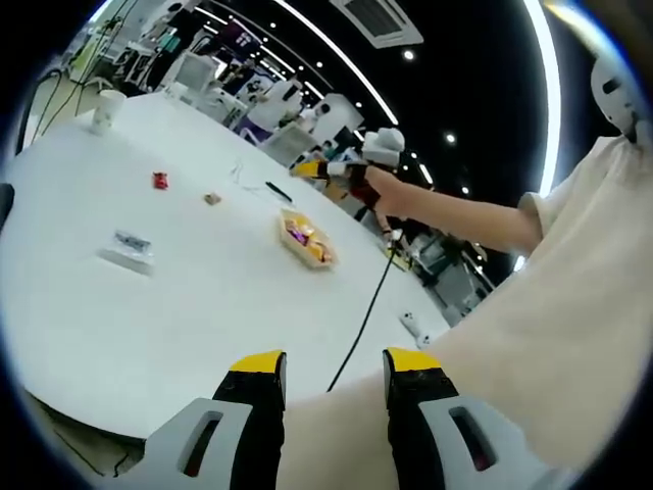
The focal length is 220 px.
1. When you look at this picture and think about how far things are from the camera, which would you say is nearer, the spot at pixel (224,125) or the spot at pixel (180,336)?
the spot at pixel (180,336)
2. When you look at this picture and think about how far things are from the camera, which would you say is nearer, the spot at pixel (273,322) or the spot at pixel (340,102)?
the spot at pixel (273,322)
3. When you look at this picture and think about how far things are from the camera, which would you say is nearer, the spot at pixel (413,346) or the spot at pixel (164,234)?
the spot at pixel (164,234)
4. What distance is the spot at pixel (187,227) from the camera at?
0.291 m
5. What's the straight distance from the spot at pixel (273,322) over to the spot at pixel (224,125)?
2.870 m
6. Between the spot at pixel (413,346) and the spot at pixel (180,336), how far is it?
0.697 m
